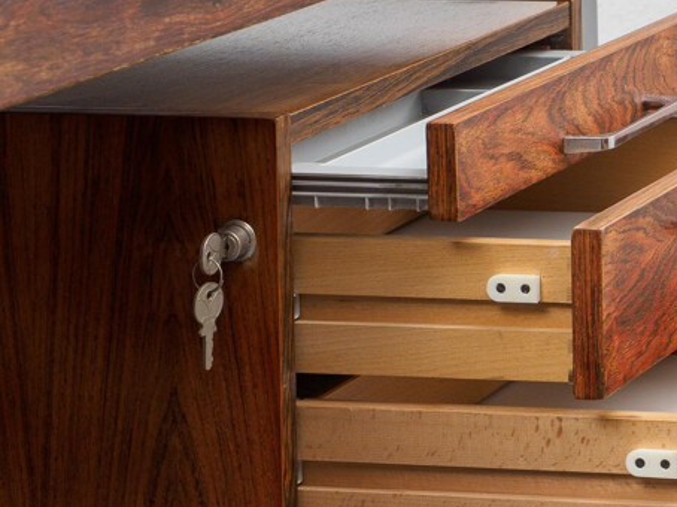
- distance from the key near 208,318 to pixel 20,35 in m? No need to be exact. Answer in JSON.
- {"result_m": 0.3}
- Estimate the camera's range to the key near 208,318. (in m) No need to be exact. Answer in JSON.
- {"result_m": 1.7}
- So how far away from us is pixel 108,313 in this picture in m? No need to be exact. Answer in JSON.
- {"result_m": 1.8}
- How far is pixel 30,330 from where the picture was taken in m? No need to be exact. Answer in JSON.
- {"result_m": 1.8}
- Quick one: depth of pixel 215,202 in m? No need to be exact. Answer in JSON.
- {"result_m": 1.7}
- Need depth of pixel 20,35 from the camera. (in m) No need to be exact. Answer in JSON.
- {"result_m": 1.4}
